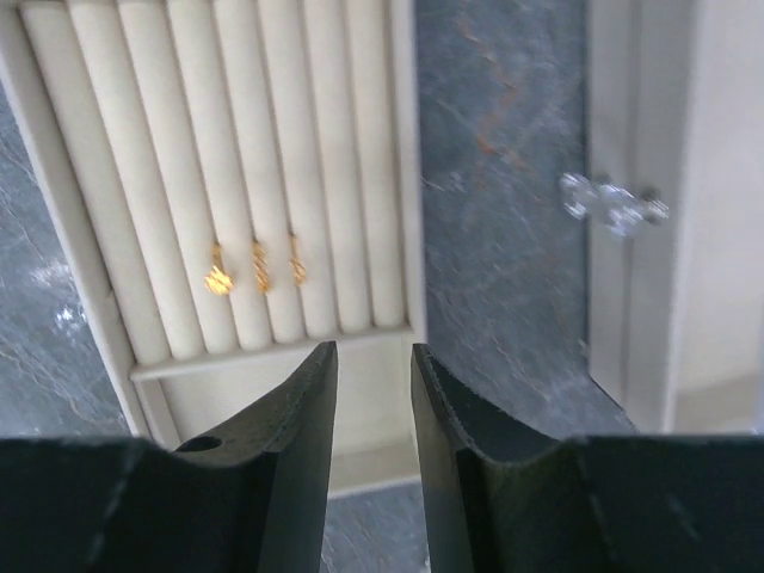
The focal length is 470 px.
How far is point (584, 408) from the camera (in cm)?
28.4
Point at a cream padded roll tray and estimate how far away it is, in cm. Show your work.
Pixel: (234, 136)
Edge pixels: (63, 246), (420, 246)
Size in pixels = 420 - 63 = 357 px
True size: about 13.5 cm
Depth = focal length * true size / size in pixels = 470 * 13.5 / 357 = 17.8 cm
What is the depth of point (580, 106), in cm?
21.0
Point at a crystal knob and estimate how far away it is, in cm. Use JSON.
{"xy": [622, 211], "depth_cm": 17.6}
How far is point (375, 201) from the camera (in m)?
0.20
